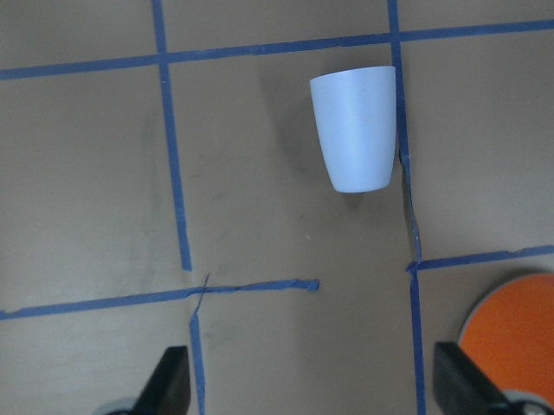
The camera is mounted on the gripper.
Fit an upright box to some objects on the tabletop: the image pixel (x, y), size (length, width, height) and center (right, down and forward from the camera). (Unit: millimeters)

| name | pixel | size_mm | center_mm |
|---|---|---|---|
| white cup | [355, 109] | [103, 70, 74] | [71, -68, 379] |

